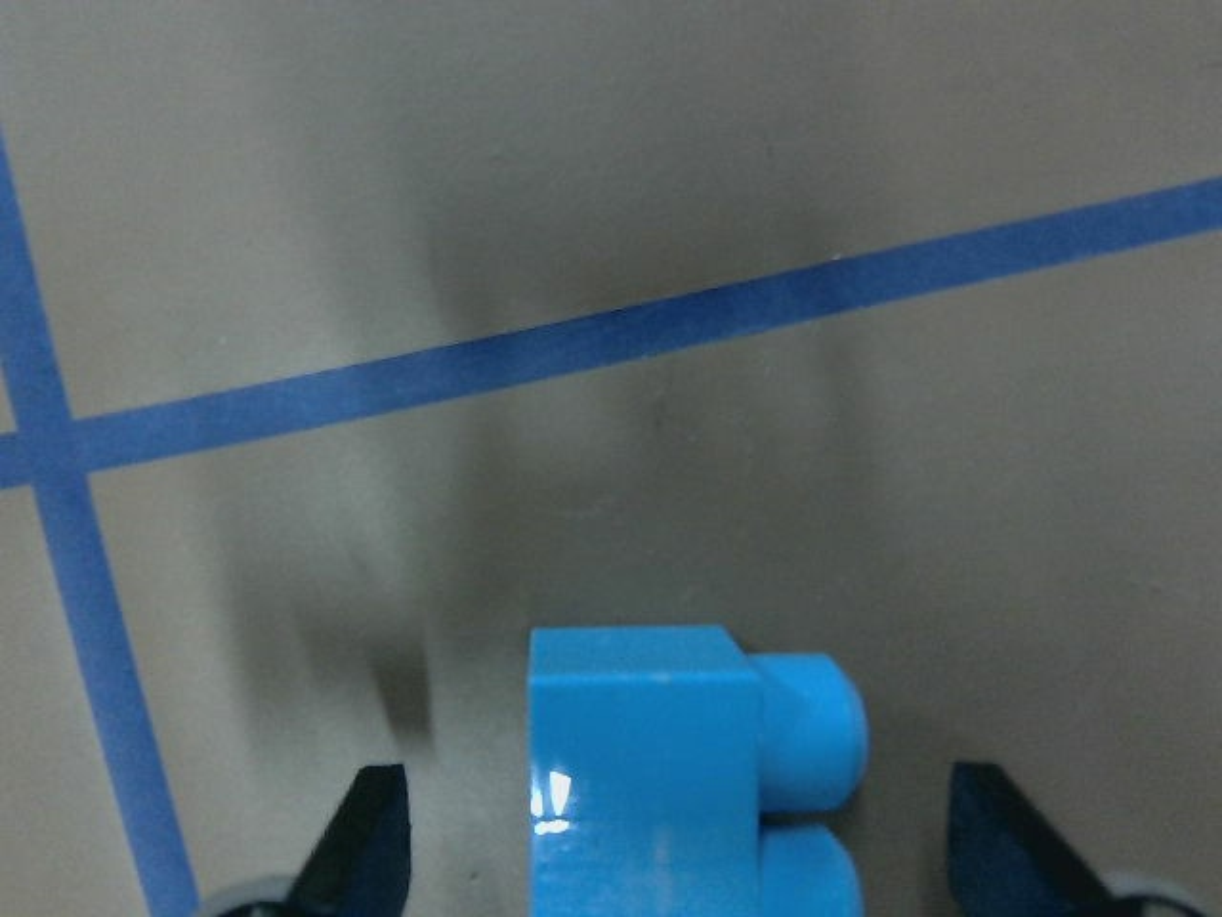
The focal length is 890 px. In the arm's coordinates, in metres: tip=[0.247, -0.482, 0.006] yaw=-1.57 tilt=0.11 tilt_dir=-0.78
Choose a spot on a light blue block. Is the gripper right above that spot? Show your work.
Light blue block: pixel (650, 765)
Spot straight below the gripper: (684, 779)
Error right in the picture ~ -0.008 m
Error up in the picture ~ 0.011 m
Picture right, in the arm's axes = (cos(yaw), sin(yaw)) = (cos(-1.57), sin(-1.57)) = (0.001, -1.000)
Picture up, in the arm's axes = (-sin(yaw), cos(yaw)) = (1.000, 0.001)
Move = error right * picture right + error up * picture up = -0.008 * (0.001, -1.000) + 0.011 * (1.000, 0.001) = (0.011, 0.008) m
New position = tip + move = (0.247, -0.482) + (0.011, 0.008) = (0.258, -0.474) m
Length of the move = sqrt(0.011**2 + 0.008**2) = 0.014 m
Lined up (within 0.02 m)? 0.014 < 0.02, so yes
